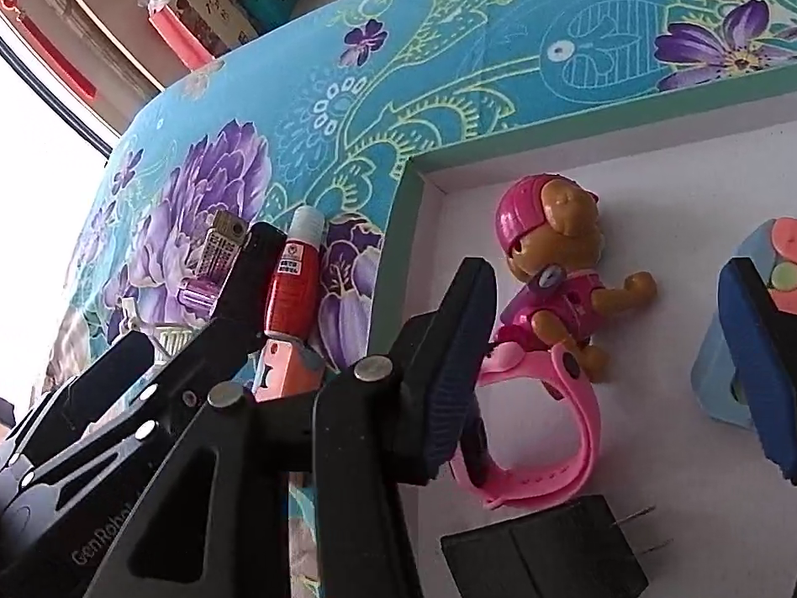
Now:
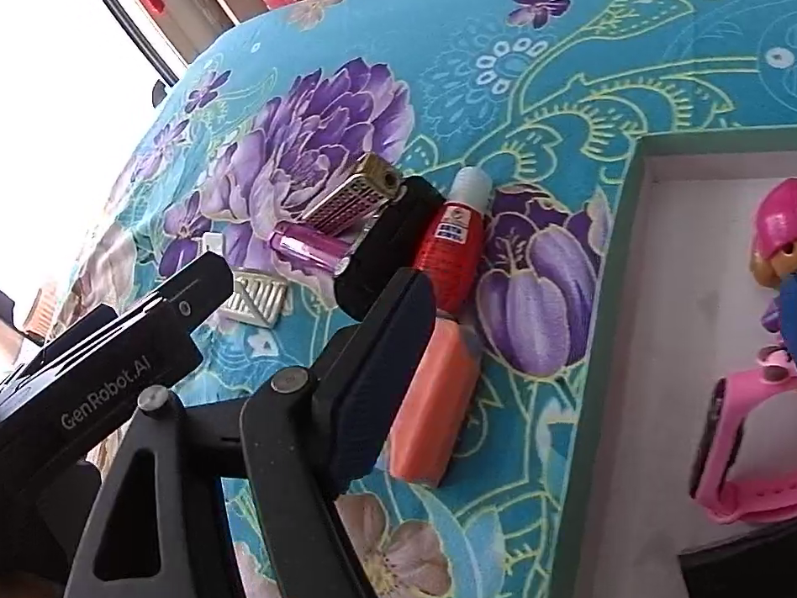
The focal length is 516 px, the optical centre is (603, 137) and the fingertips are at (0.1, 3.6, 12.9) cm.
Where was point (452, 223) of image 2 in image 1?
[289, 258]
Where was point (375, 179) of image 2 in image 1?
[225, 231]
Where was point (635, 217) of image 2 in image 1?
[415, 232]
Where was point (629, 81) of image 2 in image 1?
[427, 101]
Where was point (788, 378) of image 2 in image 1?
[515, 368]
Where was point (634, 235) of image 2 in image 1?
[415, 248]
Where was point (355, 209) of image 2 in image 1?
[223, 258]
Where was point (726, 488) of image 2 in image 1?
[487, 475]
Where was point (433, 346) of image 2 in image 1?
[275, 368]
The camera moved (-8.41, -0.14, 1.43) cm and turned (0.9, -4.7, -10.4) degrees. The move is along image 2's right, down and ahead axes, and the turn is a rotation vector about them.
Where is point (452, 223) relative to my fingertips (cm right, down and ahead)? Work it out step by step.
Match in image 1: (289, 258)
Lens distortion: too large to triangulate
Depth ≈ 22.3 cm
Right of the camera ≈ -6.8 cm
Down from the camera ≈ 3.8 cm
From the fingertips = (right, down, depth) - fingertips = (-6.8, 3.8, 22.3) - (0.1, 3.6, 12.9) = (-6.9, 0.2, 9.4) cm
Between the fingers? no
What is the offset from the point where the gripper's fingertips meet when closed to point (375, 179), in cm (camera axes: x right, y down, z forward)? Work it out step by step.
Match in image 1: (225, 231)
Lens distortion: too large to triangulate
Depth ≈ 21.5 cm
Right of the camera ≈ -10.2 cm
Down from the camera ≈ 1.9 cm
From the fingertips = (right, down, depth) - fingertips = (-10.2, 1.9, 21.5) - (0.1, 3.6, 12.9) = (-10.3, -1.7, 8.6) cm
Between the fingers? no
